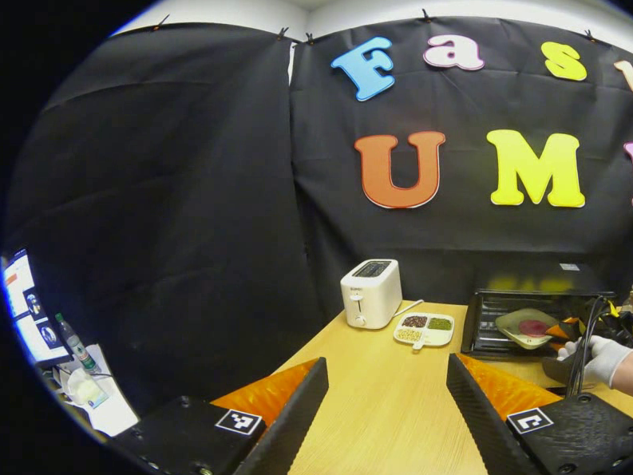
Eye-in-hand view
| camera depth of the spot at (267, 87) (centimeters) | 74 |
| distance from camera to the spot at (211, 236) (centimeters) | 68 |
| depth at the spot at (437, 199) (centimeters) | 72 |
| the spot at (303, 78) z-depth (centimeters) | 83 |
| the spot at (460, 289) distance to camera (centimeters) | 70 |
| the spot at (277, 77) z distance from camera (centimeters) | 76 |
